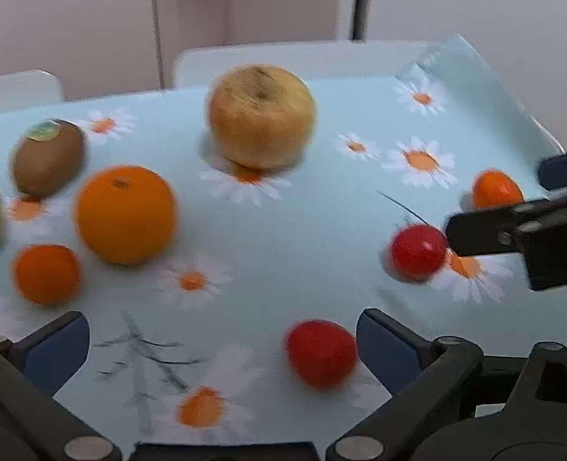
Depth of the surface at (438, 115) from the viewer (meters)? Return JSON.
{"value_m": 0.389}
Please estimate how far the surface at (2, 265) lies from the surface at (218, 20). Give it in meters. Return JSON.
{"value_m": 1.117}
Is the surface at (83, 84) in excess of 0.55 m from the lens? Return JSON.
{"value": true}
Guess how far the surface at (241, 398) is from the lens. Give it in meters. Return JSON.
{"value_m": 0.196}
